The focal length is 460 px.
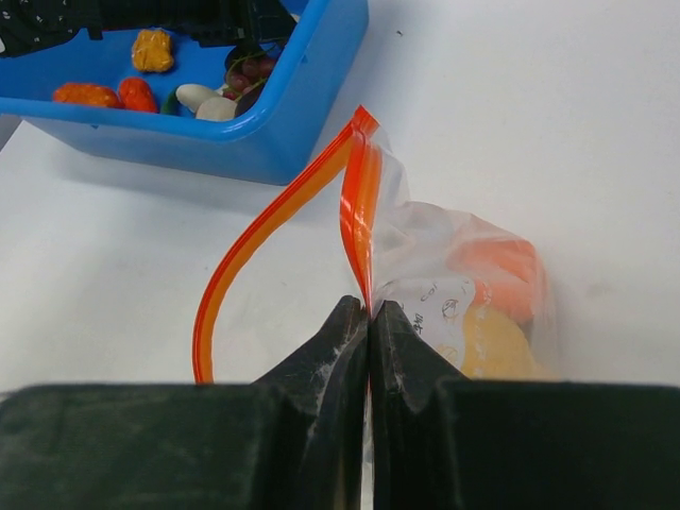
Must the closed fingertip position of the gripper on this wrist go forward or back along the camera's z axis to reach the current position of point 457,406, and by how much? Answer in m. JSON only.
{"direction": "back", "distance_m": 0.112}

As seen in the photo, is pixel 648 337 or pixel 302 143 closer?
pixel 648 337

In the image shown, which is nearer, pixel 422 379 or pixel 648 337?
pixel 422 379

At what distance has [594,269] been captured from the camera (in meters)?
0.34

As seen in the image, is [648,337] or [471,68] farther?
[471,68]

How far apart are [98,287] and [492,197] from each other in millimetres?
410

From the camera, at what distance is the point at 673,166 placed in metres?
0.36

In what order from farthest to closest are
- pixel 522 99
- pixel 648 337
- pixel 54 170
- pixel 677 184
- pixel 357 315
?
pixel 54 170
pixel 522 99
pixel 677 184
pixel 648 337
pixel 357 315

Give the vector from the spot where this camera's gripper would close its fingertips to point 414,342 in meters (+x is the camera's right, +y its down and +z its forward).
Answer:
(0.007, 0.002, -0.046)

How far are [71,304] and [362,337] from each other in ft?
1.58

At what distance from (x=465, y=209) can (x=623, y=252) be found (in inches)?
5.17

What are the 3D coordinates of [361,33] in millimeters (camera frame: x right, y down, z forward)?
(25, -250, 513)

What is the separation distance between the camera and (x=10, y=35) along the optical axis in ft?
1.07

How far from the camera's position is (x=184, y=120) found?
0.37 metres

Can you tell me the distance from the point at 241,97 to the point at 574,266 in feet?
1.13

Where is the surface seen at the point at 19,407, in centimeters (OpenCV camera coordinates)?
(-2.3, 1.1, 3.5)

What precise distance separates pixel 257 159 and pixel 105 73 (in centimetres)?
34.4

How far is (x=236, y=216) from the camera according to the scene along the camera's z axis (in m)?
0.48

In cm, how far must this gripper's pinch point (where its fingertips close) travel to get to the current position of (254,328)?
28.7

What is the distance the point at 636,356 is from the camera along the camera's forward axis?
311 mm

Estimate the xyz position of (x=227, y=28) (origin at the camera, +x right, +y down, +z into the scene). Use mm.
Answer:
(-108, -219, 449)

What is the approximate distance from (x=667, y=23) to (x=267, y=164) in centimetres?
41.3

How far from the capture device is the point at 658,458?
2.9 cm

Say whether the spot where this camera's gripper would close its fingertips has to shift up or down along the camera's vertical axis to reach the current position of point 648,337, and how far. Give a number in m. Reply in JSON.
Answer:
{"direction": "down", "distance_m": 0.042}

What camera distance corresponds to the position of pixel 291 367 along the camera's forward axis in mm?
92

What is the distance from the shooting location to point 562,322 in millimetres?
337

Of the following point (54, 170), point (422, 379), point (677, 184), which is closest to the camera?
point (422, 379)
